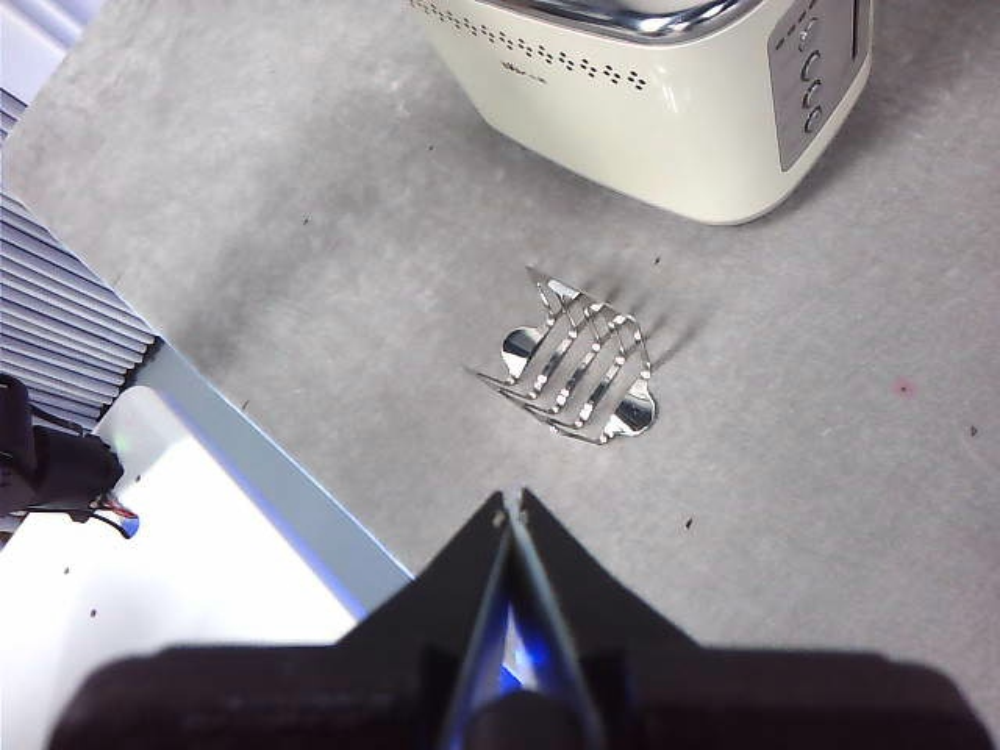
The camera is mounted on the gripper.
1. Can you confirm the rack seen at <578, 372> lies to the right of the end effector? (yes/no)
yes
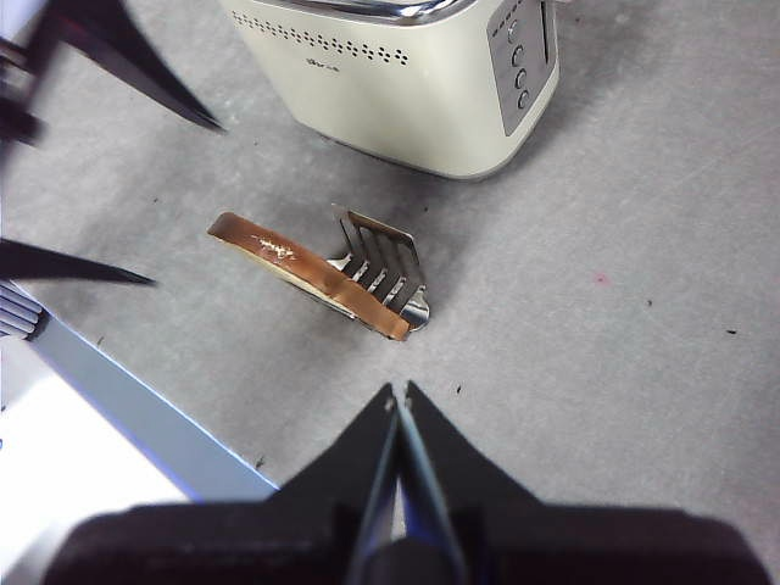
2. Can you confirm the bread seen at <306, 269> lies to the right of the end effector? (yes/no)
no
